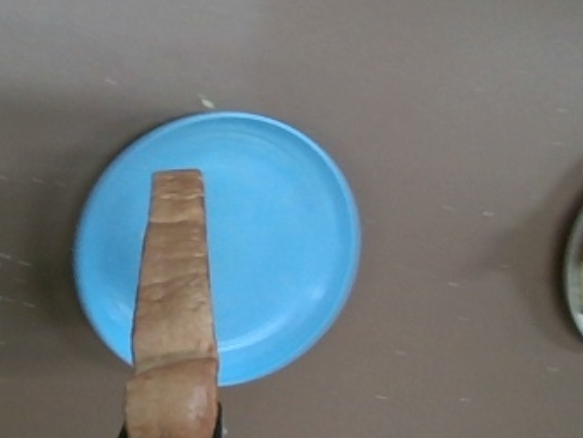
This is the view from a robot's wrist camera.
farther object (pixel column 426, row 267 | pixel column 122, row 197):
pixel column 426, row 267
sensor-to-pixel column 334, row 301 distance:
50 cm
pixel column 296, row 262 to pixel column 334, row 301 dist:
4 cm
